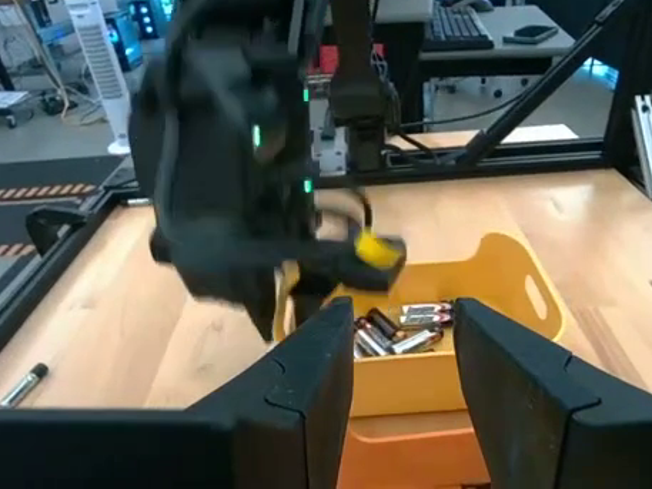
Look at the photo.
Prompt: Measured only along the gripper's pointing direction, how far away from the fingertips is the yellow tray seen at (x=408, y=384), in cm? Leave out the unit.
Response: 16.3

